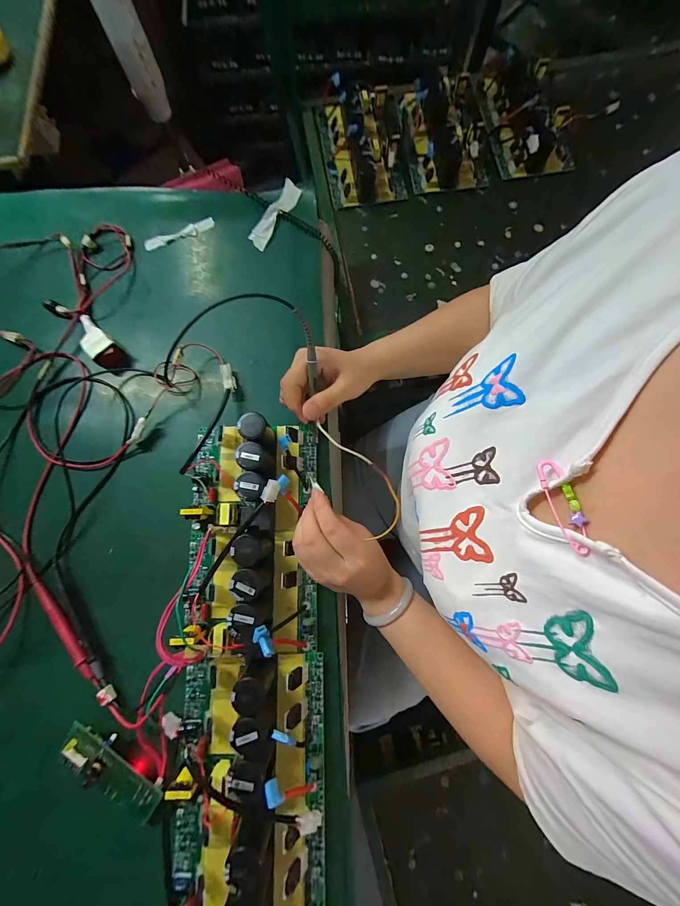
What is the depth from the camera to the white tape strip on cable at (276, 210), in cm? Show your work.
Edges: (295, 185), (254, 246)
Actual size across the view: about 10.3 cm
Size in the image = sqrt((295 - 254)^2 + (246 - 185)^2) = 73 px
Focal length: about 320 px
Depth = focal length * actual size / size in the image = 320 * 10.3 / 73 = 45.2 cm
